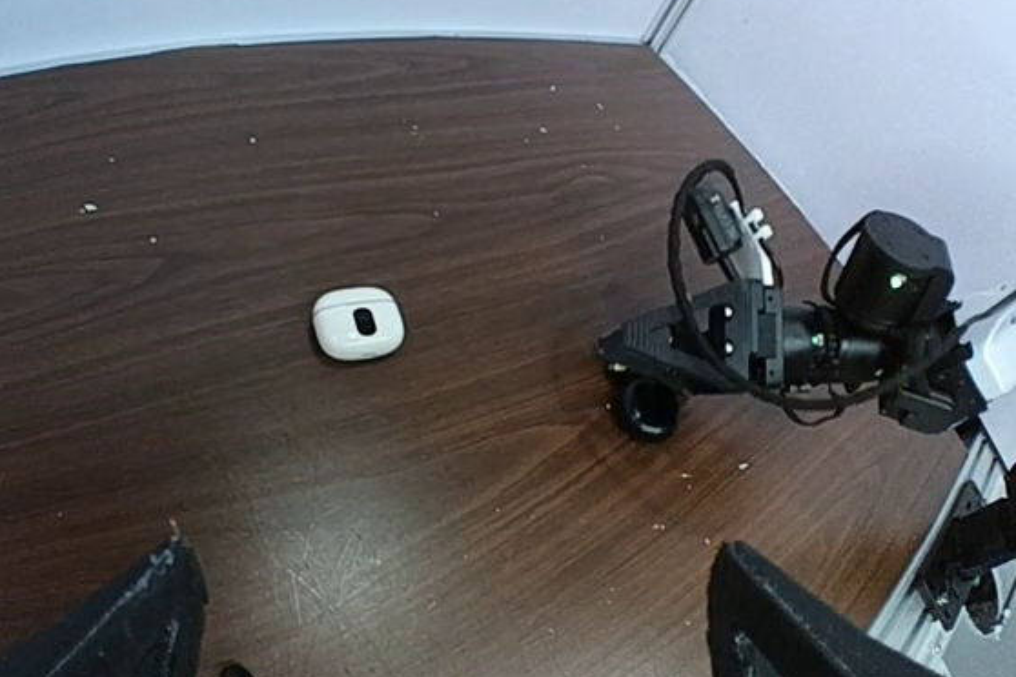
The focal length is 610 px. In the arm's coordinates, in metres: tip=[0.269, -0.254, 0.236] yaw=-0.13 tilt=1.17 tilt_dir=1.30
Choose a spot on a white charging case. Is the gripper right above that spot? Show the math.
White charging case: at (357, 323)
Spot straight below the gripper: (311, 662)
Offset right in the picture: about 0.002 m
Offset up in the picture: about 0.190 m
Picture right, in the arm's axes = (cos(yaw), sin(yaw)) = (cos(-0.13), sin(-0.13)) = (0.992, -0.130)
Picture up, in the arm's axes = (-sin(yaw), cos(yaw)) = (0.130, 0.992)
Move = offset right * picture right + offset up * picture up = 0.002 * (0.992, -0.130) + 0.190 * (0.130, 0.992) = (0.027, 0.188) m
Goal = tip + move = (0.269, -0.254) + (0.027, 0.188) = (0.296, -0.066) m
Distance to move = sqrt(0.027^2 + 0.188^2) = 0.190 m
Lined up (within 0.02 m)? 0.190 >= 0.02, so no
